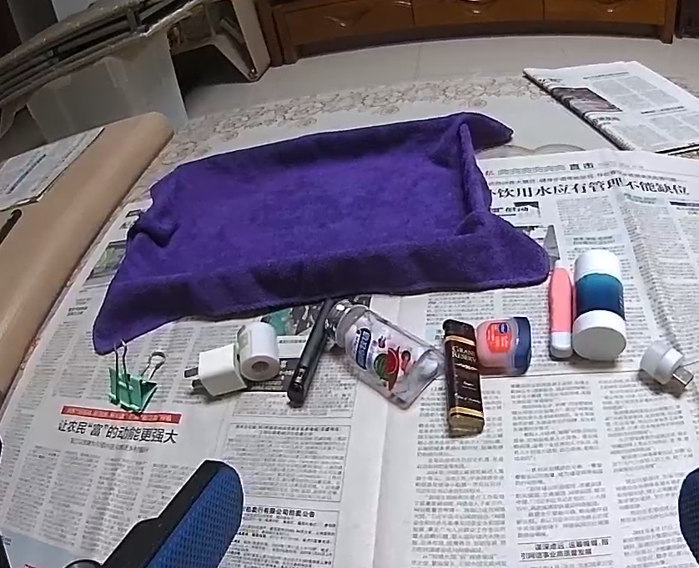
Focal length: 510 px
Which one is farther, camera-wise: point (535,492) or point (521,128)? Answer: point (521,128)
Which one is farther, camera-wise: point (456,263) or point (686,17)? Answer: point (686,17)
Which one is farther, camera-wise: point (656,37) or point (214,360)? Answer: point (656,37)
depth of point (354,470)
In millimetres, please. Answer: around 297 mm
